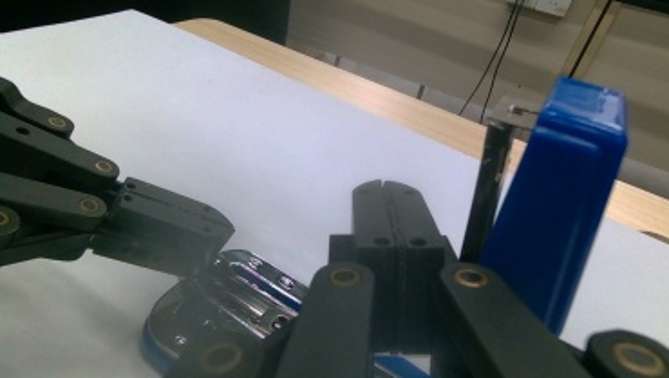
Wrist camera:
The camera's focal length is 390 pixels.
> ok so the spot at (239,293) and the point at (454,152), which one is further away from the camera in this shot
The point at (454,152).
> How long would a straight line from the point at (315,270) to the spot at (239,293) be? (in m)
0.052 meters.
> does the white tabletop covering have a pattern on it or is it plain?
it looks plain, with no pattern.
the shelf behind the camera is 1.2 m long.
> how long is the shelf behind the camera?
the shelf behind the camera is 1.2 m long.
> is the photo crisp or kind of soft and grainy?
it's a bit soft and grainy.
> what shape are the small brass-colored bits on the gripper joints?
they're round, like little rings.
